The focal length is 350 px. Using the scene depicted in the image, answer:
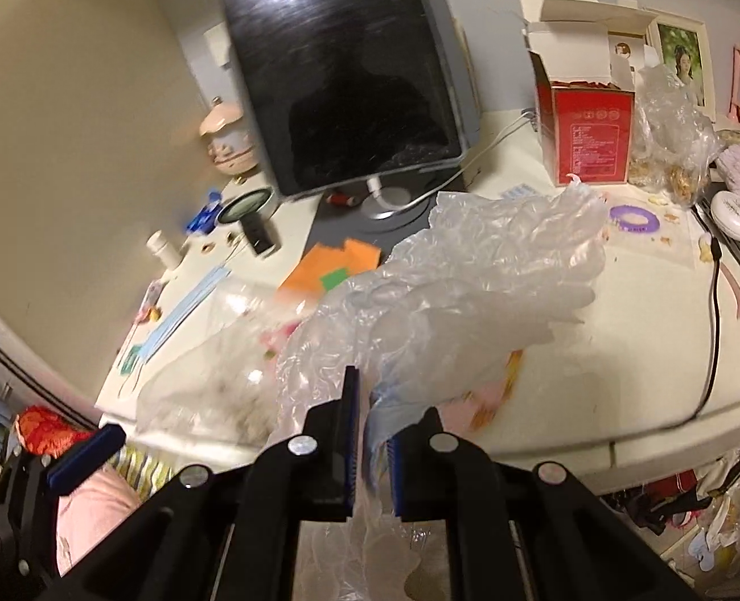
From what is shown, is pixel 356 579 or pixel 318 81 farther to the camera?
pixel 318 81

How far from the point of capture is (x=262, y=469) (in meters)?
0.067

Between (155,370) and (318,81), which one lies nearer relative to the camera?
(318,81)

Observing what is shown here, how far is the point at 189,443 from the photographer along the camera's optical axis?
0.299 m

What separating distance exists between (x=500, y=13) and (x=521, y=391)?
0.604 m

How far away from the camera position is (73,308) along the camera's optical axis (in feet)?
1.112

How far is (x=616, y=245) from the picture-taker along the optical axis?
0.936 ft

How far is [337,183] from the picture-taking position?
0.365 meters

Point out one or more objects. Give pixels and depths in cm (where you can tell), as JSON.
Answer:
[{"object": "open red box", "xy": [589, 139], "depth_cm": 31.1}, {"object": "black cable", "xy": [716, 317]}, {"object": "dark tablet", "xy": [350, 87], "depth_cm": 30.9}, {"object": "white desk", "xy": [646, 361], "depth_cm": 20.6}, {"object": "face mask", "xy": [184, 310], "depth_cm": 41.6}]

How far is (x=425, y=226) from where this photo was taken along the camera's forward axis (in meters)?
0.381

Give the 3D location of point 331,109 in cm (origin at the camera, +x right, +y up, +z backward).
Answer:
(-4.0, 19.8, -32.2)

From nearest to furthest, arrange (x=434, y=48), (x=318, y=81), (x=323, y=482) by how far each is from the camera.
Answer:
(x=323, y=482) < (x=434, y=48) < (x=318, y=81)

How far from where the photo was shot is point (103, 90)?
35.4 centimetres

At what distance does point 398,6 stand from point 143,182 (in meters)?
0.467

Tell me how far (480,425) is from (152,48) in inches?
30.33

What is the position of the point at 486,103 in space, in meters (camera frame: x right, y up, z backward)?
(0.221, 0.371, -0.558)

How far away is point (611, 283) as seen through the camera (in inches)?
10.31

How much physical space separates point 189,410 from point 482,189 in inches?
16.08
